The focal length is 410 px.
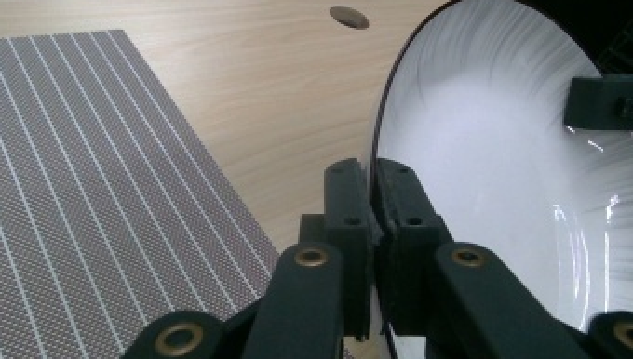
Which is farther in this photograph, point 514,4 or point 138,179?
point 138,179

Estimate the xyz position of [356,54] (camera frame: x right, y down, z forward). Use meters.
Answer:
(0.041, -0.128, 0.410)

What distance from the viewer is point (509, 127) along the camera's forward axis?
0.188 metres

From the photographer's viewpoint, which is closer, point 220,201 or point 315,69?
point 220,201

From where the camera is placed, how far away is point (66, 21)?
1.032 feet

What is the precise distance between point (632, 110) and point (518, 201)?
0.212 feet

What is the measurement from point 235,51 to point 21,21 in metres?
0.157

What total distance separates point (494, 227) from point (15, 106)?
281 mm

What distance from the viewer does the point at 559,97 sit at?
0.624ft

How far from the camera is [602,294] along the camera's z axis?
18.5 centimetres

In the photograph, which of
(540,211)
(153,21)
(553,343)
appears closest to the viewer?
(553,343)

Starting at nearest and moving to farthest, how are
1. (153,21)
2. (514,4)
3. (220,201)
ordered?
1. (514,4)
2. (220,201)
3. (153,21)

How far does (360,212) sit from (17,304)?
0.588 feet

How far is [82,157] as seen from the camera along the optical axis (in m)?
0.240

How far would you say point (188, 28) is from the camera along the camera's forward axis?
35.6 centimetres

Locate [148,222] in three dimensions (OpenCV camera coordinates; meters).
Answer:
(-0.092, 0.023, 0.225)

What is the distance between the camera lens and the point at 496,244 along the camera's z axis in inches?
7.04

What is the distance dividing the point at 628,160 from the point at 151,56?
1.053 feet

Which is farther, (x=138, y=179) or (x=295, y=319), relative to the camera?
(x=138, y=179)

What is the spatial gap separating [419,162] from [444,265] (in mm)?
99

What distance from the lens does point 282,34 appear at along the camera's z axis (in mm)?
393

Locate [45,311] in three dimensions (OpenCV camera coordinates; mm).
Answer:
(-120, 59, 184)

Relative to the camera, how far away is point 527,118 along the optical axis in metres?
0.190
